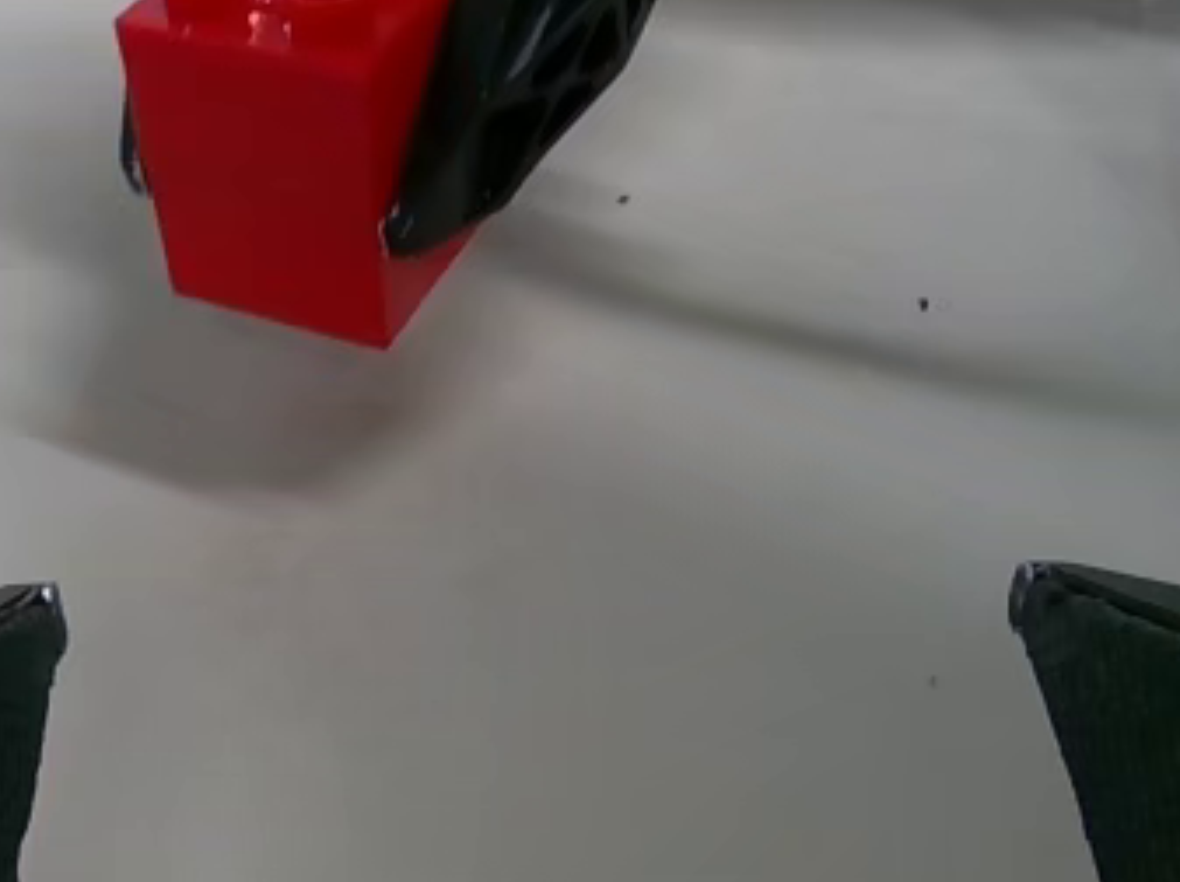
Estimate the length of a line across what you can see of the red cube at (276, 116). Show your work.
True size ≈ 3.1 cm
Edge pixels: (133, 114), (413, 118)
Size in the image = √((413 − 133)² + (118 − 114)²) = 280 px
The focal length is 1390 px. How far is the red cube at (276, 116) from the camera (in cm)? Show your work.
Depth = focal length × true size ÷ size in the image = 1390 × 3.1 ÷ 280 = 15.4 cm
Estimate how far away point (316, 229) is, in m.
0.16
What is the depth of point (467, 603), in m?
0.16
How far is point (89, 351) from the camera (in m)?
0.20
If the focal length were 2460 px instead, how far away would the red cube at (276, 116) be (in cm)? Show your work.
Depth = focal length × true size ÷ size in the image = 2460 × 3.1 ÷ 280 = 27.2 cm
